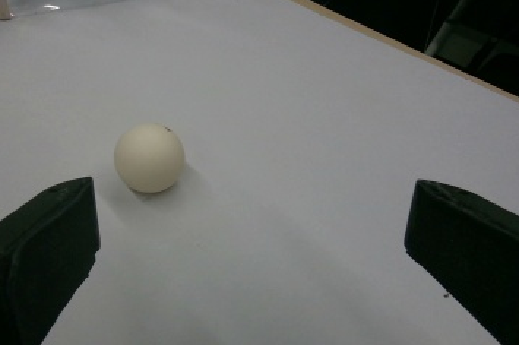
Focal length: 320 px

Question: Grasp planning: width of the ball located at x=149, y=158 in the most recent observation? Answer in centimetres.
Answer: 3.8 cm, roughly.

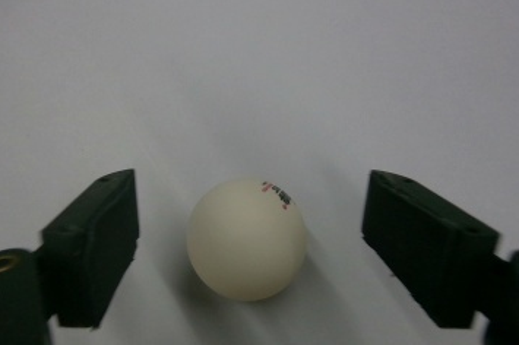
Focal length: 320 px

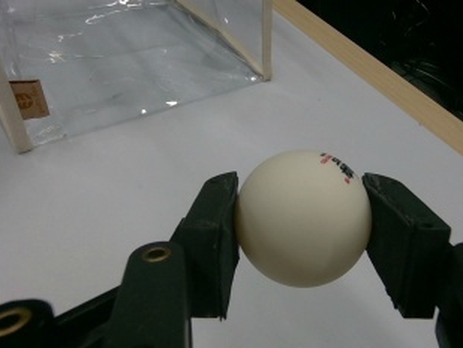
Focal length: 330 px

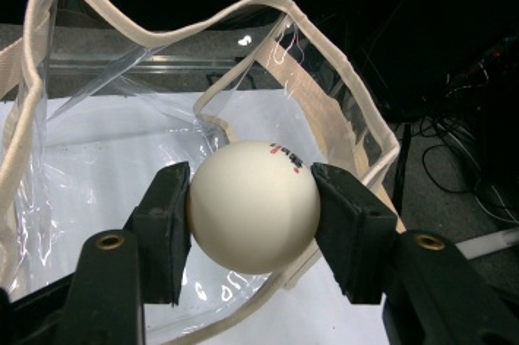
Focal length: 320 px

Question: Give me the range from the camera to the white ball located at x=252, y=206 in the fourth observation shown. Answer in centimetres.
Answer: It's 8.3 cm away.

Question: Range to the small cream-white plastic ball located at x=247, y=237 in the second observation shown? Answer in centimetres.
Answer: It's roughly 9.2 cm from the lens.

